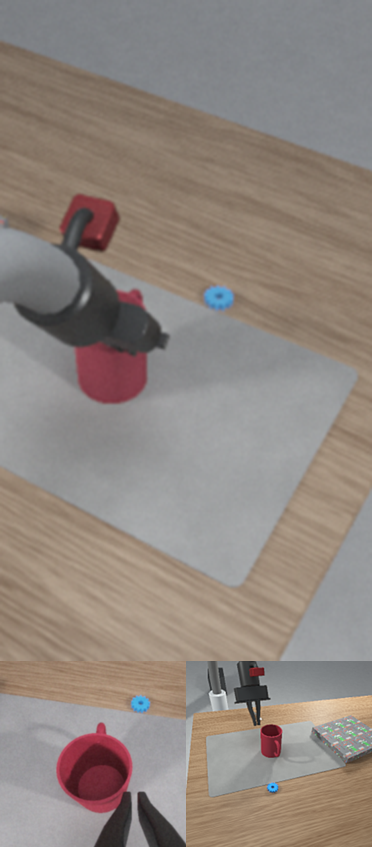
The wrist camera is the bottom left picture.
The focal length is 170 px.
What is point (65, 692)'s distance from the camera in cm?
36.2

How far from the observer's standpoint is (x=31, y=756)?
308mm

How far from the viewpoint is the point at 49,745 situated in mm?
313

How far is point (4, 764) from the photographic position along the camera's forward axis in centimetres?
30.7

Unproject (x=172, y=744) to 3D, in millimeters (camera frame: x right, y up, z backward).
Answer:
(142, 17, -285)

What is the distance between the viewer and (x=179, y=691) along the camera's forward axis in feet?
1.096

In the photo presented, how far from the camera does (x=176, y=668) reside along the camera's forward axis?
1.185ft

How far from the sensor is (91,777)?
27.4 centimetres

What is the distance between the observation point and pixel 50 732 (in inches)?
12.72

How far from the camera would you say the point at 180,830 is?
0.744 ft
